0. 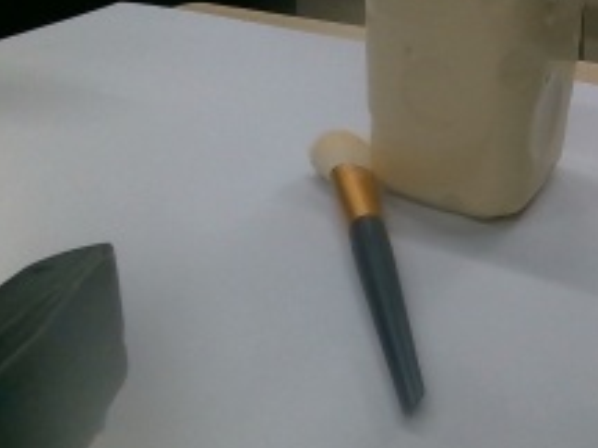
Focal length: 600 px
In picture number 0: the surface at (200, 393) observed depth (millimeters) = 212
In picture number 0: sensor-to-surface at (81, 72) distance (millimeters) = 507
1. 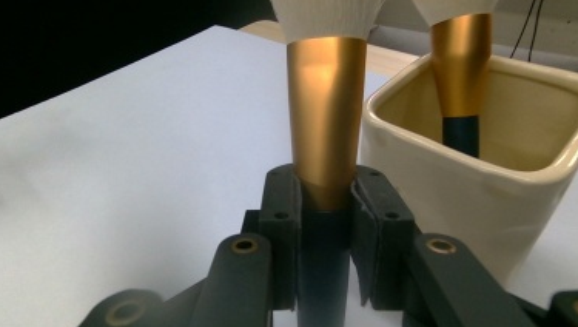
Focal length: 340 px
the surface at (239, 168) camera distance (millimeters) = 300
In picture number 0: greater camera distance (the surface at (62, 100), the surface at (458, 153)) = surface at (62, 100)
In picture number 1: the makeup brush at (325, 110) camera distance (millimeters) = 81
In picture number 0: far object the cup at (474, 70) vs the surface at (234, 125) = surface at (234, 125)
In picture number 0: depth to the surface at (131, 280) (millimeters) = 270
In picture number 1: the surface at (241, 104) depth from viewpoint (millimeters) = 383
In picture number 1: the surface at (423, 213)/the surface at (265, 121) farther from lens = surface at (265, 121)
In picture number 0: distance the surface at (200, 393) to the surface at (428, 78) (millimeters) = 153
